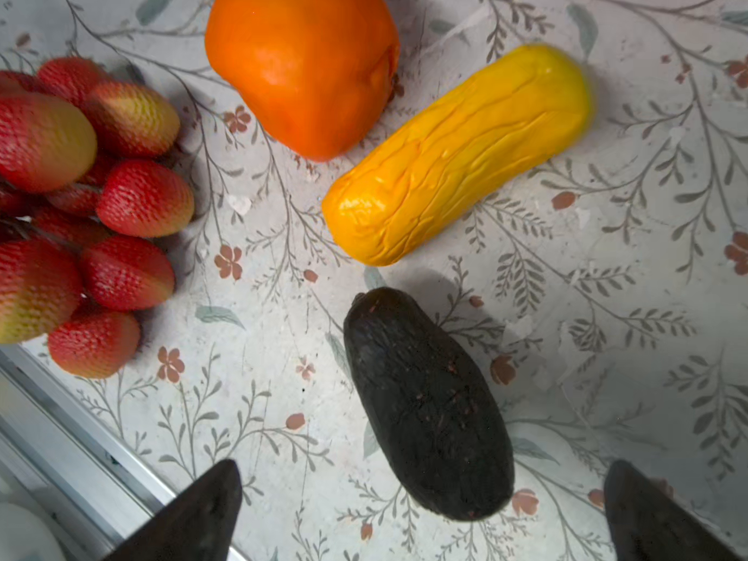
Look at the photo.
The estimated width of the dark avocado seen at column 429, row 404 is 4.6 cm.
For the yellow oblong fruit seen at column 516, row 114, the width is 4.2 cm.
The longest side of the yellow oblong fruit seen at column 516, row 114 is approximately 11.2 cm.
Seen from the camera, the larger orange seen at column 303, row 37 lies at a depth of 12.6 cm.
